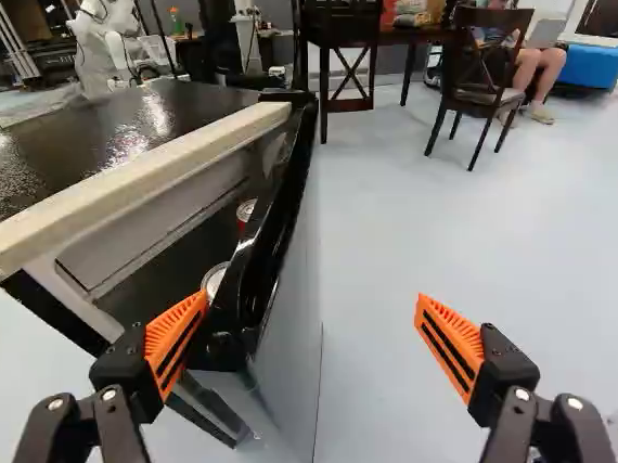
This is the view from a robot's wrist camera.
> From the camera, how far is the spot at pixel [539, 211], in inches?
about 56.9 inches
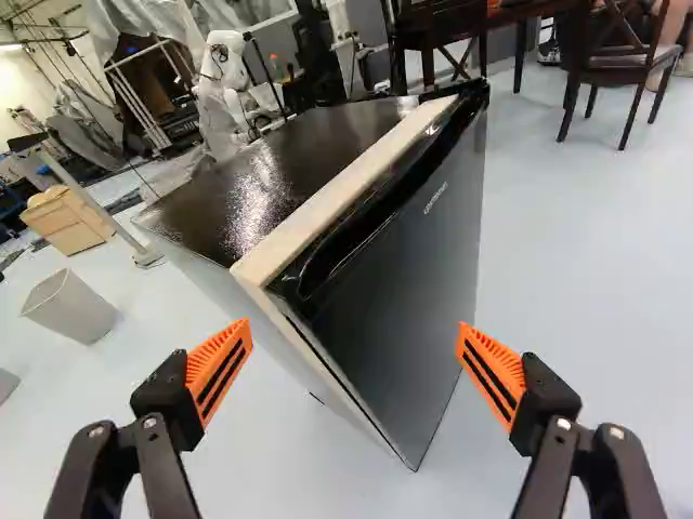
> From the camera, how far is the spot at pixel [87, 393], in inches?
about 50.8 inches
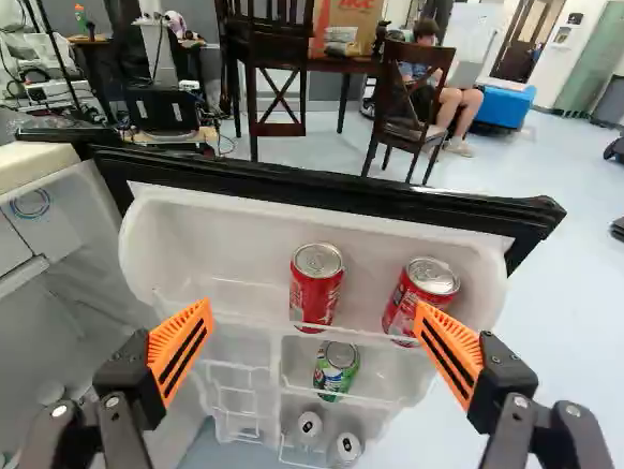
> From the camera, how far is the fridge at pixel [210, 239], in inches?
about 12.1 inches
